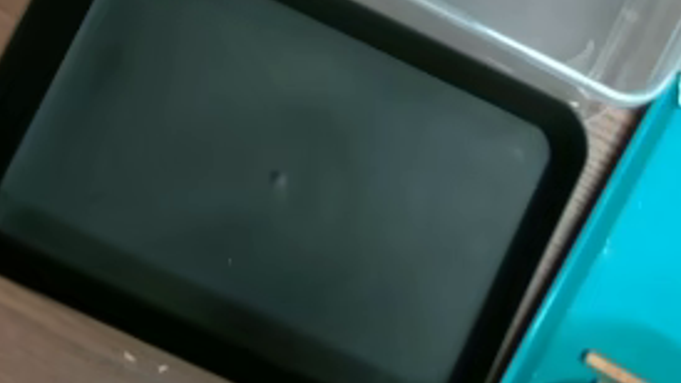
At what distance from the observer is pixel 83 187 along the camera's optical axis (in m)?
0.427

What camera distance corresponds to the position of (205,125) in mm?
424

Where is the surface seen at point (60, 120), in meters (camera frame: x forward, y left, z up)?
(0.428, 0.139, 0.036)

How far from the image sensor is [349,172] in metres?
0.420

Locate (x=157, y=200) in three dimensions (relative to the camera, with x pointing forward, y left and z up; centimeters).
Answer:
(42.5, 9.0, -0.4)

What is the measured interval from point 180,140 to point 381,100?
4.10 inches

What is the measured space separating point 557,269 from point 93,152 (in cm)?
24.4

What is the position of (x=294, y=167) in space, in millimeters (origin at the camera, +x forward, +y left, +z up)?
(422, 22, 12)

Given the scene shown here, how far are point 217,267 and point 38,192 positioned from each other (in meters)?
0.097

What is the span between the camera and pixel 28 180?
42.8cm

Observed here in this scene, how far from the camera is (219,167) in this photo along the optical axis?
0.424 meters

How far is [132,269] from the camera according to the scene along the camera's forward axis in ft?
1.394

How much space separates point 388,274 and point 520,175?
0.086 metres

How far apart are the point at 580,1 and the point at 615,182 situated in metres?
0.099

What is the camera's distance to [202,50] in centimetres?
42.5

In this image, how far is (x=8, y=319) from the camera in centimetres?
42.8

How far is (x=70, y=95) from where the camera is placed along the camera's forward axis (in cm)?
42.8

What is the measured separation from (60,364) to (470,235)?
0.706ft
